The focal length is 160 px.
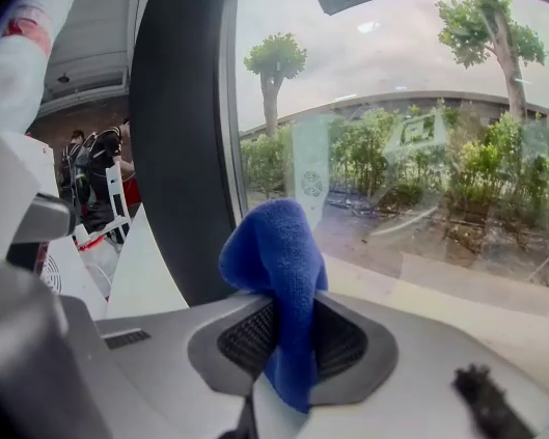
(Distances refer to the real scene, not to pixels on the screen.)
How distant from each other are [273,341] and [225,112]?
10.34 inches

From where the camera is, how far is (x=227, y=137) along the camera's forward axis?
0.207 m

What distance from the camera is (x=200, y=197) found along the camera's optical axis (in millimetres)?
224

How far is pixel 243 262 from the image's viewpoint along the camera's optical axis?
113 millimetres

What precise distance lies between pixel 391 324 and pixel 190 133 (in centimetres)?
27.0

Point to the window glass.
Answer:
(431, 175)

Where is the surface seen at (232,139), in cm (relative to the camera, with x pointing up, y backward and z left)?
(11.5, -21.1, 6.3)

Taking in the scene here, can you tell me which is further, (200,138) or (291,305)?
(200,138)

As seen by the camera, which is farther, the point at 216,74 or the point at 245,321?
the point at 216,74

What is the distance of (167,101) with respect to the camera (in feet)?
0.522

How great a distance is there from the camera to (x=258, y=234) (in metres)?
0.105

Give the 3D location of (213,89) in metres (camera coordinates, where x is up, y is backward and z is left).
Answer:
(0.178, -0.176, 0.091)

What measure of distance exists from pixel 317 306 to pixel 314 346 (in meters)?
0.033

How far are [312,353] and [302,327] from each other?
2.7 centimetres

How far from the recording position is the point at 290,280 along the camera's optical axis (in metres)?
0.092

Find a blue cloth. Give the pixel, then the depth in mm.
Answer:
(277, 279), 95 mm

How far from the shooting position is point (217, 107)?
18.6 cm

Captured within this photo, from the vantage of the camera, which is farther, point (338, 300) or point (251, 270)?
point (251, 270)

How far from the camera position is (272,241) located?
100 mm
